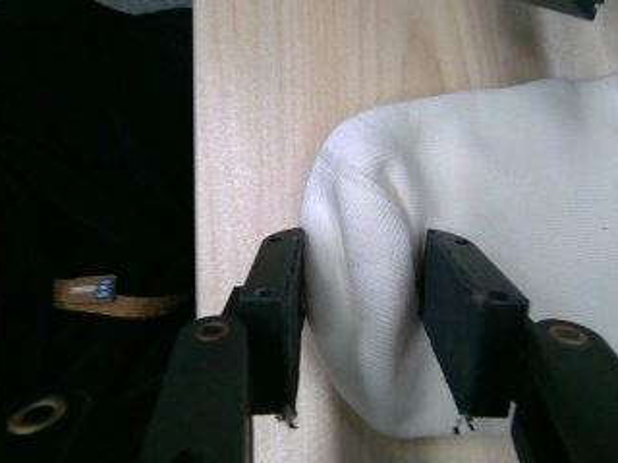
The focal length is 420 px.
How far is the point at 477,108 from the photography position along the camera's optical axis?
0.369ft

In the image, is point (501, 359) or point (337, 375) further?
point (337, 375)

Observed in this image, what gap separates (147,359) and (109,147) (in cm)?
11.6

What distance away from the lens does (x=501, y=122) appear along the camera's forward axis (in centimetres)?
11.1

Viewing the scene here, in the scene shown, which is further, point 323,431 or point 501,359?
point 323,431

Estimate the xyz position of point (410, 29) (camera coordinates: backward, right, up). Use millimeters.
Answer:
(-127, 31, 62)

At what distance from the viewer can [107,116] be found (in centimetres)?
23.7

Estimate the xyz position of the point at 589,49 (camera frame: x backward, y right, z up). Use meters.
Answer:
(-0.118, 0.082, 0.053)

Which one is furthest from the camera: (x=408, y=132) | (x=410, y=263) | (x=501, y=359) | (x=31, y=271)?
(x=31, y=271)

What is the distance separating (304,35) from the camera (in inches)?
5.19

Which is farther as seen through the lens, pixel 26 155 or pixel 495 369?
pixel 26 155

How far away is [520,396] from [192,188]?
8.29 inches

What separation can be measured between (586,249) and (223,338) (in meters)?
0.09

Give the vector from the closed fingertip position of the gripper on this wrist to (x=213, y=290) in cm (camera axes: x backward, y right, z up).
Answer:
(-0.9, -4.0, -1.0)

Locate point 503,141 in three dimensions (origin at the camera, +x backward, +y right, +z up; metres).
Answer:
(-0.110, 0.052, 0.024)

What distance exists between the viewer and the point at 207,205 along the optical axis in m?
0.13

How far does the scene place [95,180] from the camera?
22.4cm

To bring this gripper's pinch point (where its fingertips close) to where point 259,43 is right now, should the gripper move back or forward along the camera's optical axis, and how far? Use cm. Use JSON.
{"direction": "forward", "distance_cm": 2.1}

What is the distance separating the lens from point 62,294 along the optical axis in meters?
0.21

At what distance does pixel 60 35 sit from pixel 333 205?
9.32 inches

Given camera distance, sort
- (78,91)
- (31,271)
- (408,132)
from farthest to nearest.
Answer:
(78,91)
(31,271)
(408,132)

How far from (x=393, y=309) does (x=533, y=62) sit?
0.09 meters

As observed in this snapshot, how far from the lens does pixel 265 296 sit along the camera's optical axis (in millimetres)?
69

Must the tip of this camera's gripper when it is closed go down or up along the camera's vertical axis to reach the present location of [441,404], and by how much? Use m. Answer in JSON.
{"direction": "down", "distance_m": 0.032}

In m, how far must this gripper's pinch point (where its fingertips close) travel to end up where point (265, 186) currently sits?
0.04

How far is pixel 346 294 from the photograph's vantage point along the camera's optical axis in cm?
9.5

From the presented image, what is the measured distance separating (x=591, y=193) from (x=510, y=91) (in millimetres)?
35
